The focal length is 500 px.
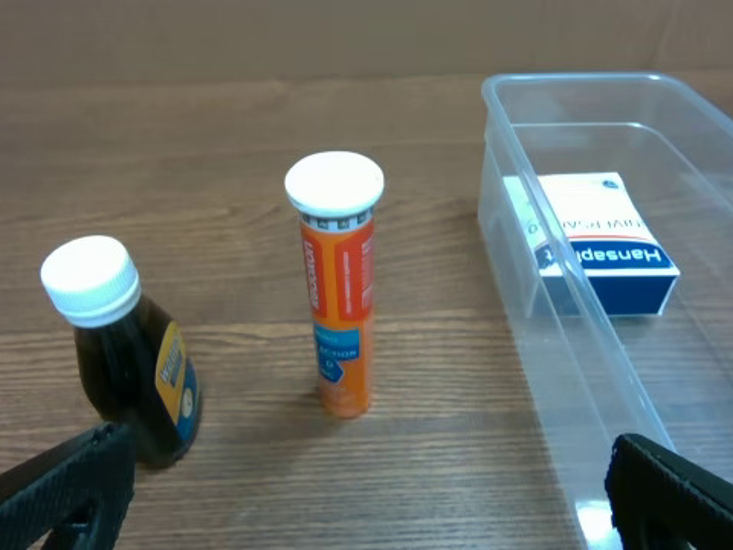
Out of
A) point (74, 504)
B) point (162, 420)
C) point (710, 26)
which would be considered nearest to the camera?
point (74, 504)

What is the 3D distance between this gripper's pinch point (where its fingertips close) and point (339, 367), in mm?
126

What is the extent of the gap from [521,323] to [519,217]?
2.42 inches

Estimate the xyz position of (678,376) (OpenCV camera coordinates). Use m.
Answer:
(0.173, 0.056, 0.271)

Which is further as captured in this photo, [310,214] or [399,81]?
[399,81]

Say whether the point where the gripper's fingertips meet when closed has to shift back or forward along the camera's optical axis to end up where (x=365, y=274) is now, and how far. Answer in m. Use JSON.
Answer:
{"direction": "forward", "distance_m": 0.092}

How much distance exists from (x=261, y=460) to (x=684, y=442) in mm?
209

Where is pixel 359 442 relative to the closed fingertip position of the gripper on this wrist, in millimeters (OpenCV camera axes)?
(-3, 49, 150)

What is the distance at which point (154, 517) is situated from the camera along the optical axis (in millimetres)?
220

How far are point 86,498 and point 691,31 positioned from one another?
710 millimetres

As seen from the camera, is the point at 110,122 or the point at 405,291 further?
the point at 110,122

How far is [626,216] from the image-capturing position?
298 millimetres

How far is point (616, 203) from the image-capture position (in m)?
0.31

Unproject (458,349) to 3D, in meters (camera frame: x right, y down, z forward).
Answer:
(0.054, 0.043, 0.287)

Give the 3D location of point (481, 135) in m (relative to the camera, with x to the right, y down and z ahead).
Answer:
(0.110, -0.133, 0.472)

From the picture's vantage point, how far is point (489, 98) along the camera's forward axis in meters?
0.30

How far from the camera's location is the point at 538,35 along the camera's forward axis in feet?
1.82

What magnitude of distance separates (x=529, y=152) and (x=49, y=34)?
1.676 ft

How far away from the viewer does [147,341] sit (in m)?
0.20

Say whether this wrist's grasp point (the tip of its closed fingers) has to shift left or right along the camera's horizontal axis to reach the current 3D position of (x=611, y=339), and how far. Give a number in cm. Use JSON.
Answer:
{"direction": "right", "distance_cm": 8.1}

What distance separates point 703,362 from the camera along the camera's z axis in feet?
0.91

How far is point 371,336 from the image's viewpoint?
21.8cm

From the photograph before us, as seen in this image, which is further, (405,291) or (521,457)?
(405,291)

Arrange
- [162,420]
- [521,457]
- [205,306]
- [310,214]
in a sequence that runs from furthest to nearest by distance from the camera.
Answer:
[205,306]
[521,457]
[162,420]
[310,214]

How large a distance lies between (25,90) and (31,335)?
394mm

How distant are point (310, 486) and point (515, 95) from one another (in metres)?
0.27

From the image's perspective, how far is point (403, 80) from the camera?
1.854ft
